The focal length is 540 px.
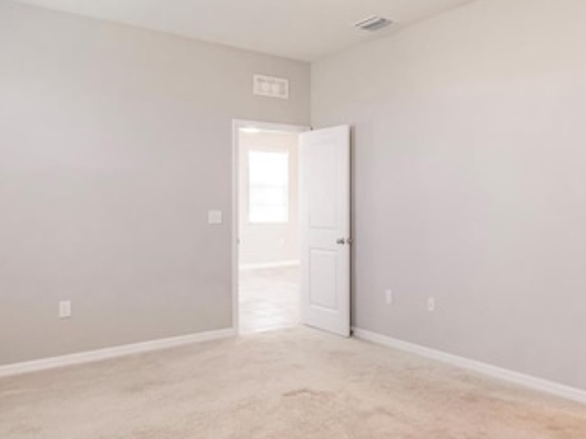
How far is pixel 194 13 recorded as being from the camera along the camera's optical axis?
450cm

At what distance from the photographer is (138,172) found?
498 cm

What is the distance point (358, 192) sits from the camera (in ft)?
17.2

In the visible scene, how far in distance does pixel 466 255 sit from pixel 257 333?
2.35 meters

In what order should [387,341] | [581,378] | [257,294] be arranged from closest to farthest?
[581,378]
[387,341]
[257,294]

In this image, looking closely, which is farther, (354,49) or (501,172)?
(354,49)

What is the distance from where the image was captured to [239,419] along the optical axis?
3339 millimetres

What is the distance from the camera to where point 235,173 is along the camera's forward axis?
543cm

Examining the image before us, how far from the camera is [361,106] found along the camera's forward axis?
5186 mm

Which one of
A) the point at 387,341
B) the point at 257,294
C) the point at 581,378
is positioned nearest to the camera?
the point at 581,378

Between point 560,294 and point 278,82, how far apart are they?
3562 millimetres

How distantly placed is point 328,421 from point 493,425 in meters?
0.96

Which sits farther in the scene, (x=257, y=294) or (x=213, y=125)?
(x=257, y=294)

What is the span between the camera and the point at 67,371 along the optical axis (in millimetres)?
4531

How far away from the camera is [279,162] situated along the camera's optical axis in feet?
35.9

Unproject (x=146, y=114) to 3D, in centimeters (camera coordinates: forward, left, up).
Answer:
(500, 126, 94)

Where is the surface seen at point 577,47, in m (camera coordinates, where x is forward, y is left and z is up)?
(3.24, -1.84, 1.11)

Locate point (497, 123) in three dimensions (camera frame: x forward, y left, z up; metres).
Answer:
(3.78, -1.50, 0.70)

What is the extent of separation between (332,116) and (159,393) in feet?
10.2

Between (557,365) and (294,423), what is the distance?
176 centimetres

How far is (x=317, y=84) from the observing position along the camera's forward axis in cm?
582

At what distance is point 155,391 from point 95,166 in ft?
6.45

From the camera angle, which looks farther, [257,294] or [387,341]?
[257,294]
